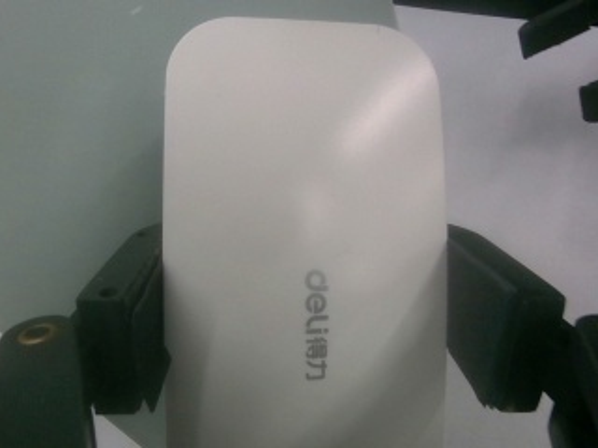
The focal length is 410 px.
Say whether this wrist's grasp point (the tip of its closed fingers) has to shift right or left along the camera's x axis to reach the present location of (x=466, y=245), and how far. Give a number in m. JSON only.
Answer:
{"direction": "right", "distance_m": 0.036}

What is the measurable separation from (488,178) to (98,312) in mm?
297

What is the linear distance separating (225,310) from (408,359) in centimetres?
4.1

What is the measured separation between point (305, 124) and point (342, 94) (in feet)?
0.036

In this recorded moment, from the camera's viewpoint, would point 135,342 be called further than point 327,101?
No

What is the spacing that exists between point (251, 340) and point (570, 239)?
0.253m

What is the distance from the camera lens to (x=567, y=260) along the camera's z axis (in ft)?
0.830

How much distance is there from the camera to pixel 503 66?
0.405 meters

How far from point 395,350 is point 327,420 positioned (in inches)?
0.80

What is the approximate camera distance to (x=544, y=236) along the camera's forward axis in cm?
26.6

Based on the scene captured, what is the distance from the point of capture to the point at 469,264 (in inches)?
3.34

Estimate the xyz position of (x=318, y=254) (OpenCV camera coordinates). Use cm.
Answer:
(0.4, 0.6, 8.5)

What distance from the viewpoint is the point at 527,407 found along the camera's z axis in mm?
77

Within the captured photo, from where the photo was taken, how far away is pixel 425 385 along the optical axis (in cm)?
9.1

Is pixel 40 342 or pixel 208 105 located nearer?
pixel 40 342

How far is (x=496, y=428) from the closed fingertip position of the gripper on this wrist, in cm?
14.9

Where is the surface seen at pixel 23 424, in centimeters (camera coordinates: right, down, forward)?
(-3.3, 2.4, 4.6)

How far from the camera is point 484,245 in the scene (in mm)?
90

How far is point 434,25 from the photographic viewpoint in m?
0.474

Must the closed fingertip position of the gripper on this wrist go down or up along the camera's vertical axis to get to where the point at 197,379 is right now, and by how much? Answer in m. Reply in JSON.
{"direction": "down", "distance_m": 0.025}

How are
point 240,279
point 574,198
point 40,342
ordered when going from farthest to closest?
point 574,198, point 240,279, point 40,342

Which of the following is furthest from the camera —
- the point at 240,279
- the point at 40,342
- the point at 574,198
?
the point at 574,198

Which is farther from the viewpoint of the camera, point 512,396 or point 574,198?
point 574,198

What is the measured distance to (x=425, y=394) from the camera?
9.2 centimetres

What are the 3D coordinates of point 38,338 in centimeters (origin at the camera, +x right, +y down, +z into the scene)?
(-4.2, 1.9, 6.2)

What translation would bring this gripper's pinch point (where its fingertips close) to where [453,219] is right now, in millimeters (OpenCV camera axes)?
(103, -11, 167)

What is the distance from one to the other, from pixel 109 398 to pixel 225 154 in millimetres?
51
